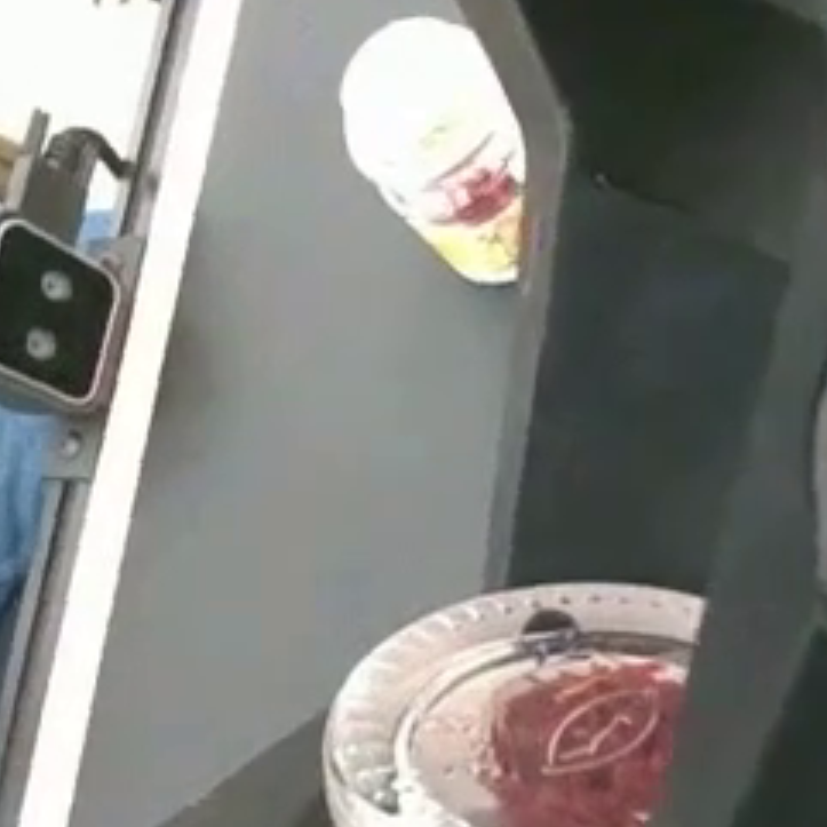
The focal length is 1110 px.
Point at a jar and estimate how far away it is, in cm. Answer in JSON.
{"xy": [430, 128], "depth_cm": 23.5}
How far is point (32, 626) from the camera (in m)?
0.330
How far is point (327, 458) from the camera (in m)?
0.298
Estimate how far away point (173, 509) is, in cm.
31.8
